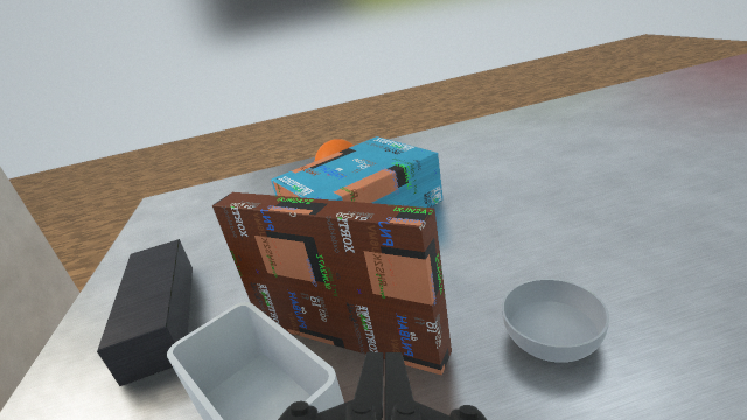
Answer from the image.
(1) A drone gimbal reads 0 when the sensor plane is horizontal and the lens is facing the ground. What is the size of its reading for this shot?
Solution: 63 deg
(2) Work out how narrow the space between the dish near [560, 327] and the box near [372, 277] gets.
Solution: 4 cm
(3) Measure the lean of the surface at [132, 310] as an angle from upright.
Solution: 90 deg
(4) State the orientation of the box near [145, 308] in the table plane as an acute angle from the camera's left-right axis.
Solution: 70 deg
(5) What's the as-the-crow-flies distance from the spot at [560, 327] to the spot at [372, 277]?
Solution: 14 cm
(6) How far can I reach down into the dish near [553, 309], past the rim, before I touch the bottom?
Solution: 2 cm
